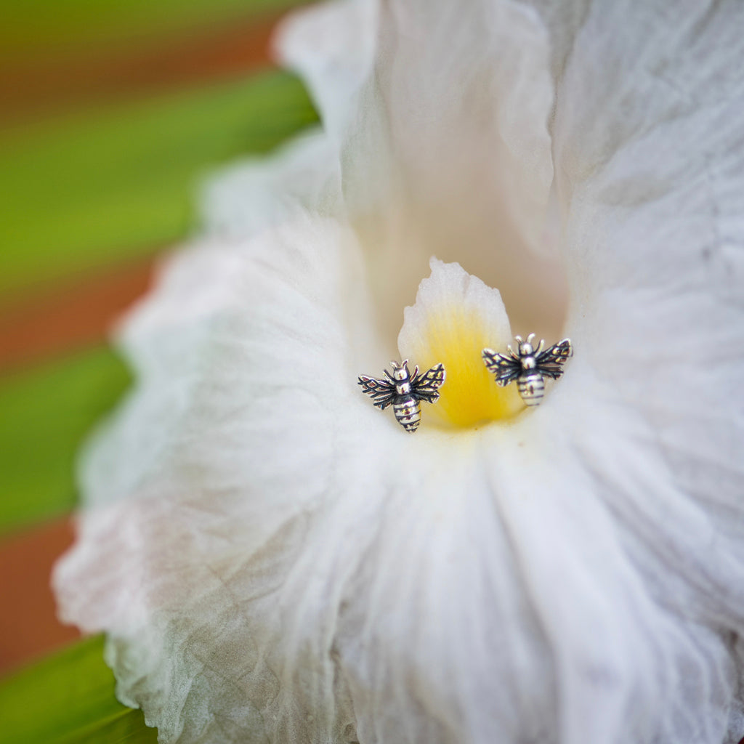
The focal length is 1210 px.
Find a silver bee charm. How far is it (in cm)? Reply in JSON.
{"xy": [405, 391], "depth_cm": 15.4}
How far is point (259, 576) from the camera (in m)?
0.14
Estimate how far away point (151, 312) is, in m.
0.12
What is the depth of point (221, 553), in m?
0.14
